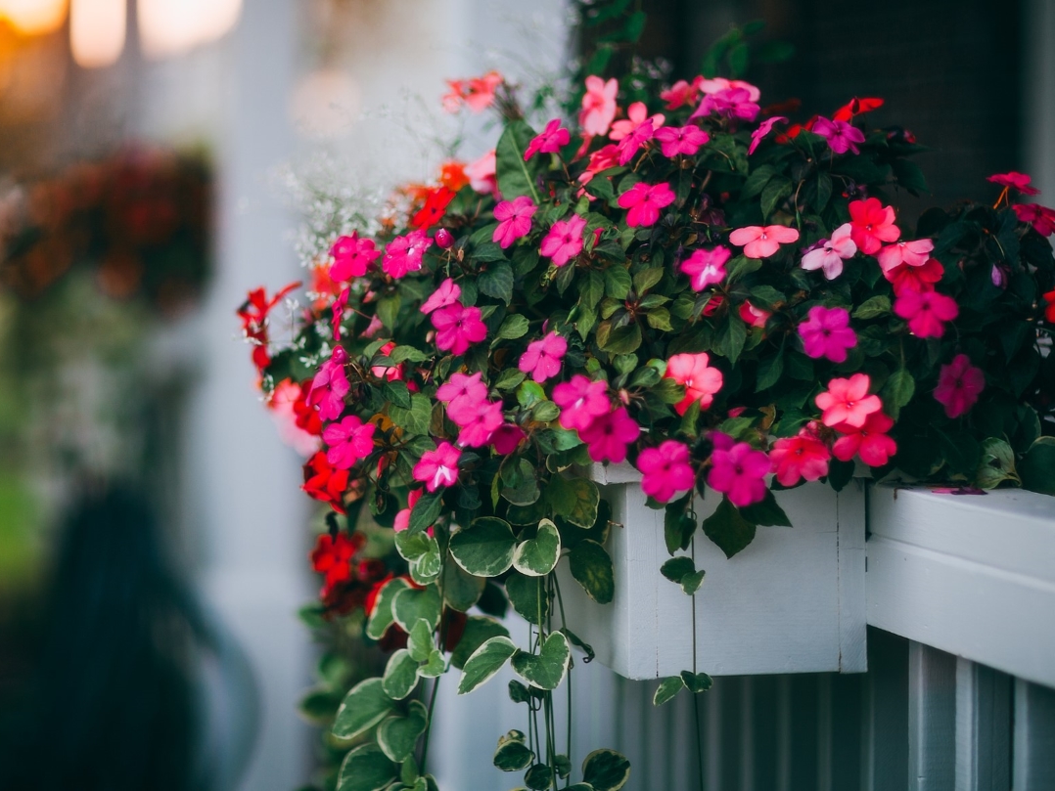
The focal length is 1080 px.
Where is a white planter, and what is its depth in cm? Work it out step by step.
Position in the image: (735, 593)
Edges: (564, 597), (864, 584)
Span in pixels = √((864 − 564)² + (597 − 584)²) = 300 px
True span ≈ 20.7 cm
Distance from the camera = focal length × true span ÷ span in pixels = 1080 × 20.7 ÷ 300 = 74.5 cm
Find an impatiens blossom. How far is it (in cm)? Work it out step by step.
Position in the image: (763, 240)
Edges: (731, 241), (800, 236)
Span in pixels = √((800 − 731)² + (241 − 236)²) = 69 px
True span ≈ 4.4 cm
Distance from the camera = focal length × true span ÷ span in pixels = 1080 × 4.4 ÷ 69 = 68.9 cm
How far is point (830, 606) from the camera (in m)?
0.749
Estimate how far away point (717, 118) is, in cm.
79.7
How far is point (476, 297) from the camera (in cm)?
74.7
